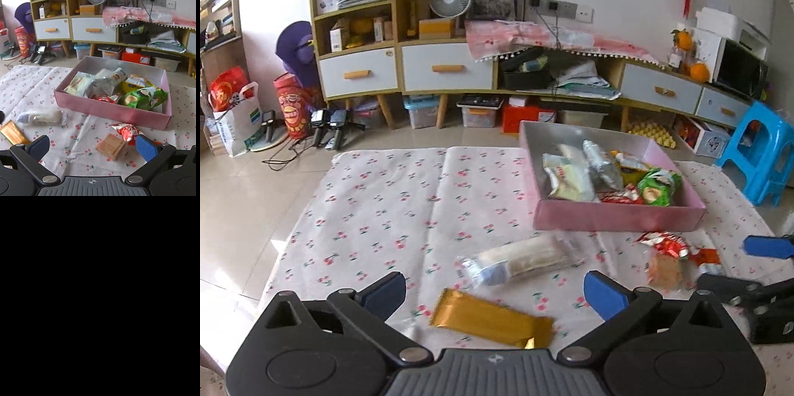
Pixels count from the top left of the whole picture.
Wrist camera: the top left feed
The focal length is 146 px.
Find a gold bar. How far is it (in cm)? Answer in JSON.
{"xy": [13, 132], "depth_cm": 27.3}
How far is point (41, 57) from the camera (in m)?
1.262
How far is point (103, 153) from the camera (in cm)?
24.5
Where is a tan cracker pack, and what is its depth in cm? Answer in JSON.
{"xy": [110, 146], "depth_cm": 24.0}
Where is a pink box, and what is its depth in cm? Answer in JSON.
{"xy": [112, 111], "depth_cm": 29.4}
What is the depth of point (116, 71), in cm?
38.4
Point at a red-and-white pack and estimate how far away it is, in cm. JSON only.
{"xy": [127, 129], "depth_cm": 25.7}
